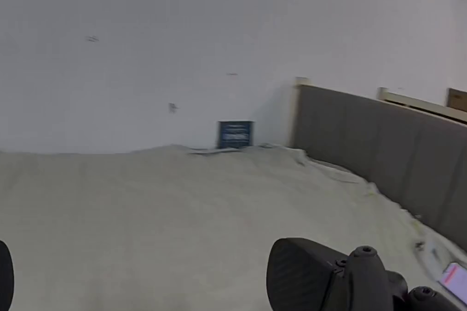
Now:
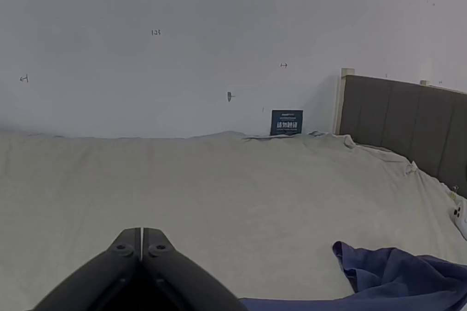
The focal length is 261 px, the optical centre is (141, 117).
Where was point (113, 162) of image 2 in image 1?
[41, 188]
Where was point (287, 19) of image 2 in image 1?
[239, 26]
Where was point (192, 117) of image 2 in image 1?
[133, 130]
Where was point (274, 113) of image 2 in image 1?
[221, 124]
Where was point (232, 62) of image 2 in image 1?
[176, 71]
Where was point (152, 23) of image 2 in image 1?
[90, 29]
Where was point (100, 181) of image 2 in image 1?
[23, 214]
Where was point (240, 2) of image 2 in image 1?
[188, 6]
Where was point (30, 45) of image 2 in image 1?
out of view
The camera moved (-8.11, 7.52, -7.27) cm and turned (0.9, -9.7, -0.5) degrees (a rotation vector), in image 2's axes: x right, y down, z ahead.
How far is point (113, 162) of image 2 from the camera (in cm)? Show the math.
Same point in image 1: (41, 188)
Lens distortion: too large to triangulate
Estimated depth ≈ 82.1 cm
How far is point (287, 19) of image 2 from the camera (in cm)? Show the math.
Same point in image 1: (239, 26)
Lens distortion: too large to triangulate
Estimated depth ≈ 105.8 cm
